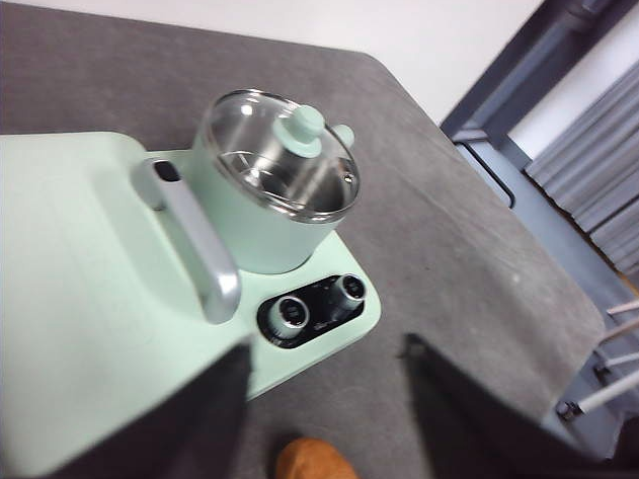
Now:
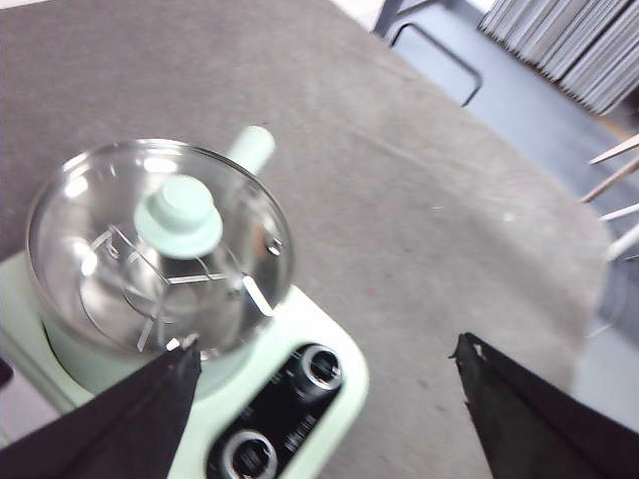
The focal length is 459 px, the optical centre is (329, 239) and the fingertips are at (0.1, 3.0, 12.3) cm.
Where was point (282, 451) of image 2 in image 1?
[310, 327]
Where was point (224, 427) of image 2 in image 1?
[274, 295]
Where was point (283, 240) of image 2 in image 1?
[354, 177]
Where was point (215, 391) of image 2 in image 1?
[271, 274]
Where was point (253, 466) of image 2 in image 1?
[293, 316]
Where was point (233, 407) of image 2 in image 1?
[282, 288]
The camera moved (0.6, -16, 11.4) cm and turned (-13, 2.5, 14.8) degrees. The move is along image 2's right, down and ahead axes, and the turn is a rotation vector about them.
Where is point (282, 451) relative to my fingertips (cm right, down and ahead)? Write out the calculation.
Same point in image 1: (310, 327)
Lens distortion: small
Corrected for the turn = (310, 327) rotated by (13, -2.5, -14.8) degrees = (300, 227)
Disparity in y = 227 - 451 = -224 px
Pixels from centre = 227 - 239 = -12 px
Depth = (focal length · move down - pixels from centre · move ahead) / disparity = (459 · (-16) - (-12) · 11.4) / (-224) = (-7344 - (-136.8)) / (-224) = -7207.2 / (-224) = 32.2 cm
Right of the camera = (x - centre x) · depth / focal length = (282 - 329) · 32.2 / 459 = -3.3 cm
Down from the camera = (y - centre y) · depth / focal length = (451 - 239) · 32.2 / 459 = 14.9 cm
From the fingertips = (right, down, depth) - fingertips = (-3.3, 14.9, 32.2) - (0.1, 3.0, 12.3) = (-3.4, 11.9, 19.9) cm
If I closed now, would that point be between the fingertips? no
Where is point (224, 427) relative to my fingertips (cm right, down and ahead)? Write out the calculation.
Same point in image 1: (274, 295)
Lens distortion: small
Corrected for the turn = (274, 295) rotated by (13, -2.5, -14.8) degrees = (257, 206)
Disparity in y = 206 - 427 = -221 px
Pixels from centre = 206 - 239 = -33 px
Depth = (focal length · move down - pixels from centre · move ahead) / disparity = (459 · (-16) - (-33) · 11.4) / (-221) = (-7344 - (-376.2)) / (-221) = -6967.8 / (-221) = 31.5 cm
Right of the camera = (x - centre x) · depth / focal length = (224 - 329) · 31.5 / 459 = -7.2 cm
Down from the camera = (y - centre y) · depth / focal length = (427 - 239) · 31.5 / 459 = 12.9 cm
From the fingertips = (right, down, depth) - fingertips = (-7.2, 12.9, 31.5) - (0.1, 3.0, 12.3) = (-7.3, 9.9, 19.2) cm
If I closed now, would that point be between the fingertips? no
